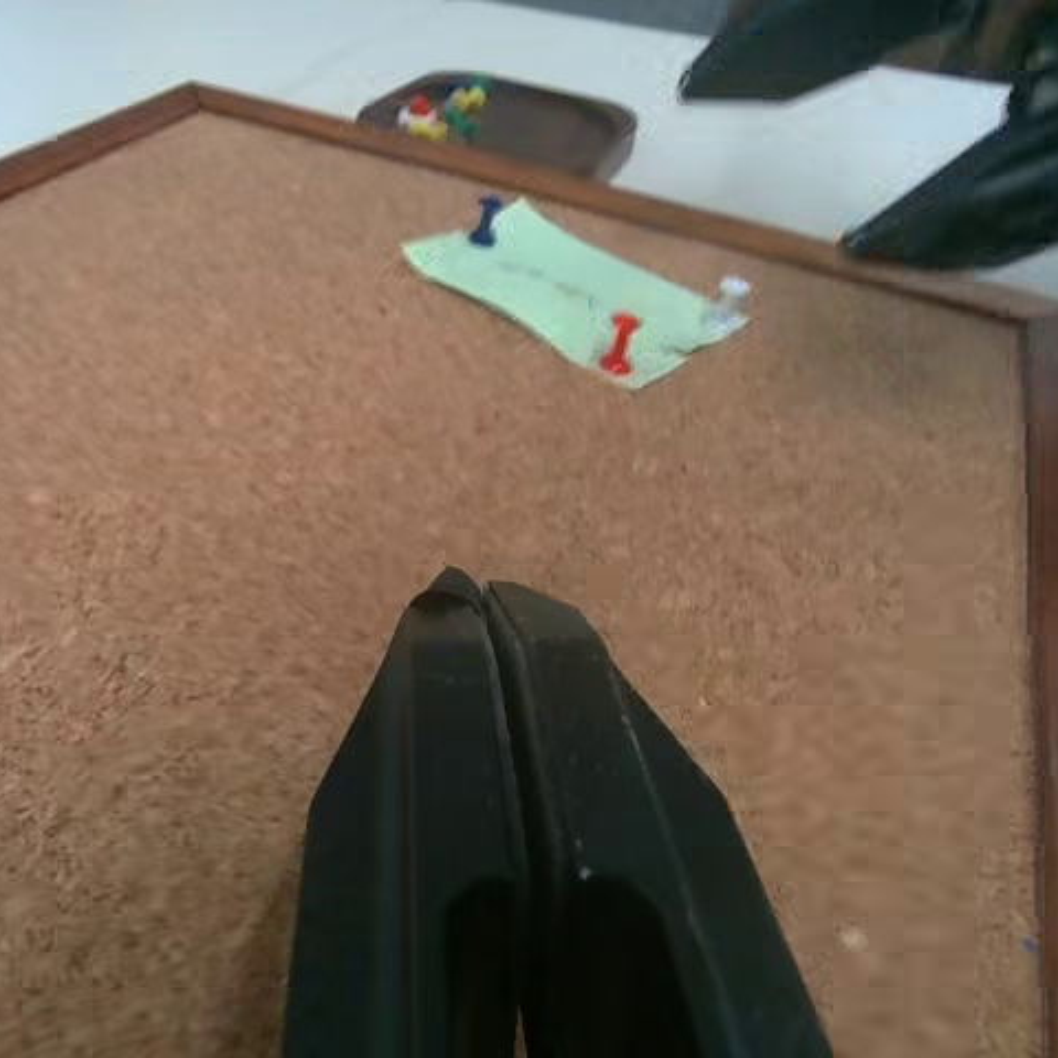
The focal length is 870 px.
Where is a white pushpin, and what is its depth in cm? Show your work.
Pixel: (726, 314)
Edge pixels: (723, 331), (732, 277)
Apparent span = sqrt((732 - 723)^2 + (331 - 277)^2) = 55 px
Physical span: about 1.4 cm
Distance from the camera = focal length * physical span / apparent span = 870 * 1.4 / 55 = 22.1 cm
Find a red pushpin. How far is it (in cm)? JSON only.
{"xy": [618, 364], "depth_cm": 19.5}
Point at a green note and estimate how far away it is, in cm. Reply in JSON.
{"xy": [545, 276], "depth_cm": 22.4}
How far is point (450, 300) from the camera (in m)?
0.213
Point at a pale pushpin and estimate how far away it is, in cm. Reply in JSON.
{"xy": [481, 236], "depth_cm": 23.3}
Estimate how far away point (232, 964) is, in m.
0.099
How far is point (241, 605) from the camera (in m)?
0.138
